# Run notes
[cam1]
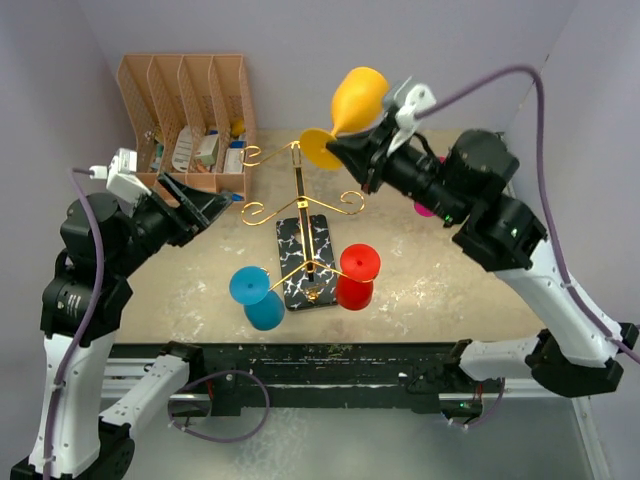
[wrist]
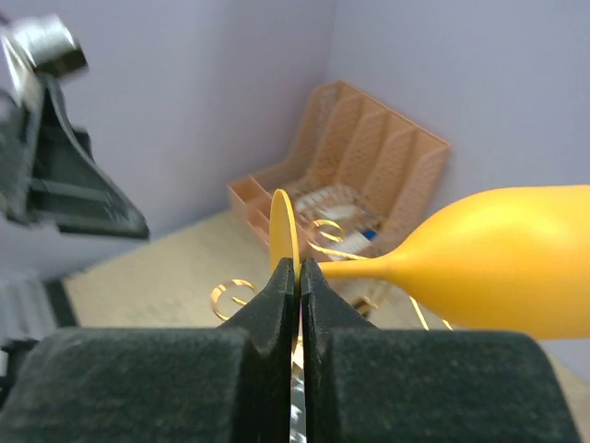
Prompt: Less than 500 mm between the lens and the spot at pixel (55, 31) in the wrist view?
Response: Yes.

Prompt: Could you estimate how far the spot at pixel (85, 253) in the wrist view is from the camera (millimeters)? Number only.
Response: 772

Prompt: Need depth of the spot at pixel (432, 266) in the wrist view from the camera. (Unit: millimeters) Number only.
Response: 164

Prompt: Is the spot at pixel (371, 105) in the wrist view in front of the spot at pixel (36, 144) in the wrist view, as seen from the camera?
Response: No.

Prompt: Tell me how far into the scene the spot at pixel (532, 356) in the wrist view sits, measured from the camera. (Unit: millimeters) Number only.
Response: 33

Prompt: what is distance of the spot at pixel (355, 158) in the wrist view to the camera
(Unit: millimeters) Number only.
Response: 827

